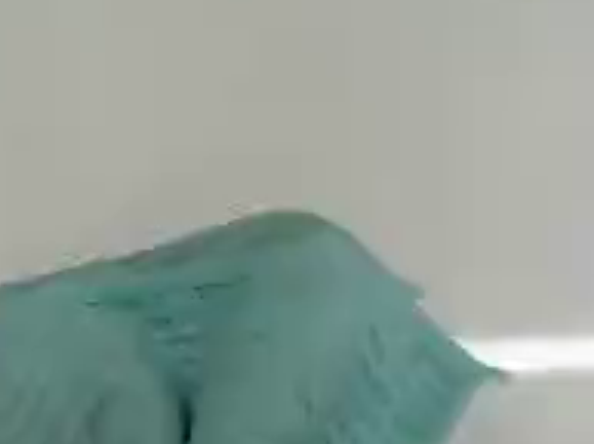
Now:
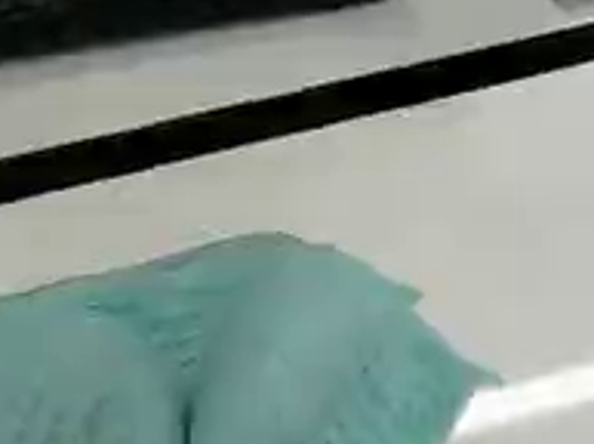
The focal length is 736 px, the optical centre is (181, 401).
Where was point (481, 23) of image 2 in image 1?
out of view
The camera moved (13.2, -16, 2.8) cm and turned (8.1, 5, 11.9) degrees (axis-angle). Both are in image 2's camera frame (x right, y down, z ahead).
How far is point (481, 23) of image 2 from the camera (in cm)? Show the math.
In image 1: out of view, so can't triangulate
Depth by eye ≈ 43.9 cm
